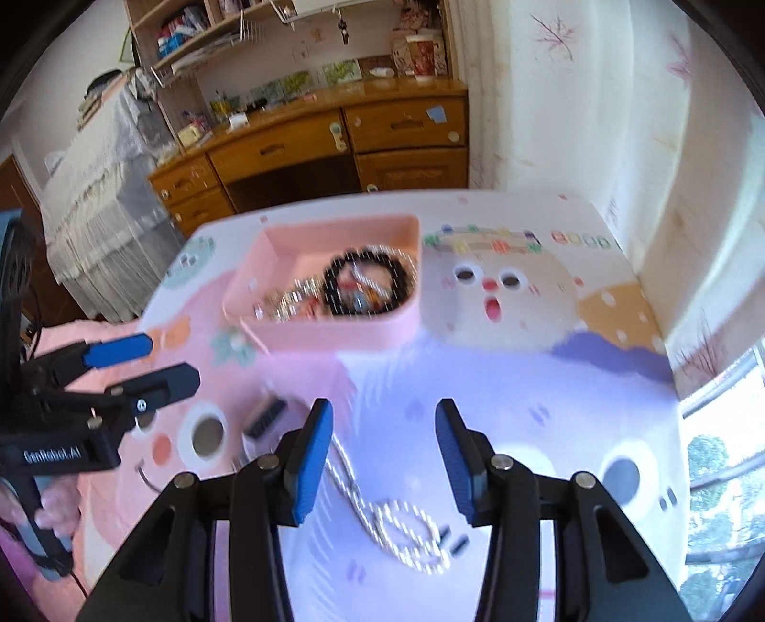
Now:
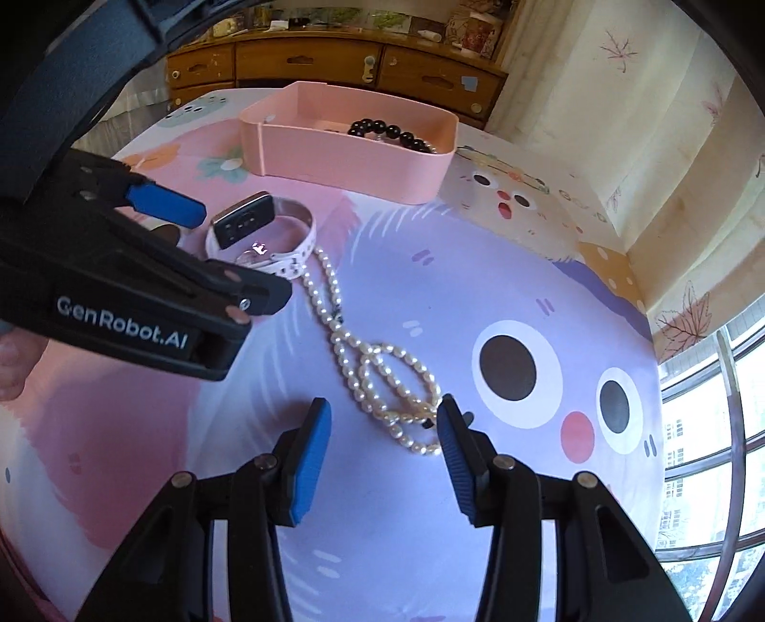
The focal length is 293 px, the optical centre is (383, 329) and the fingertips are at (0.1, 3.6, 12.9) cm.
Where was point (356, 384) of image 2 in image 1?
[376, 536]
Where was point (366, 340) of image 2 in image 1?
[375, 500]
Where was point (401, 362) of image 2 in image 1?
[410, 516]
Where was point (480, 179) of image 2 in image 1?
[463, 275]
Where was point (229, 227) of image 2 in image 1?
[257, 431]
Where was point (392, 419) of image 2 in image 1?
[406, 554]
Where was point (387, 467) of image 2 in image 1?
[407, 583]
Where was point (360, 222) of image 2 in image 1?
[356, 390]
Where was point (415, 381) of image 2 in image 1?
[421, 528]
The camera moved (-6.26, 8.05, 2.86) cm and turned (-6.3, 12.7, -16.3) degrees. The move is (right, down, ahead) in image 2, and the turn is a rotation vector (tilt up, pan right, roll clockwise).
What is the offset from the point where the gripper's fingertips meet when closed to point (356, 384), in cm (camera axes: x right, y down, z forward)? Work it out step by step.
Same point in image 1: (376, 536)
Lens distortion: too large to triangulate
Estimated depth ≈ 13.5 cm
Right of the camera = (x - centre x) * depth / focal length = (356 - 383) * 13.5 / 293 = -1.2 cm
Down from the camera = (y - centre y) * depth / focal length = (384 - 329) * 13.5 / 293 = 2.5 cm
Offset = (right, down, depth) - fingertips = (-1.2, 2.5, 13.5) - (0.1, 3.6, 12.9) = (-1.3, -1.1, 0.6) cm
Between the fingers? maybe
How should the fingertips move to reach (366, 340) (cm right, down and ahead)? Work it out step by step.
Same point in image 1: (375, 500)
Lens distortion: too large to triangulate
Estimated depth ≈ 14.9 cm
Right of the camera = (x - centre x) * depth / focal length = (366 - 383) * 14.9 / 293 = -0.9 cm
Down from the camera = (y - centre y) * depth / focal length = (340 - 329) * 14.9 / 293 = 0.6 cm
Offset = (right, down, depth) - fingertips = (-0.9, 0.6, 14.9) - (0.1, 3.6, 12.9) = (-1.0, -3.0, 2.0) cm
Between the fingers? no
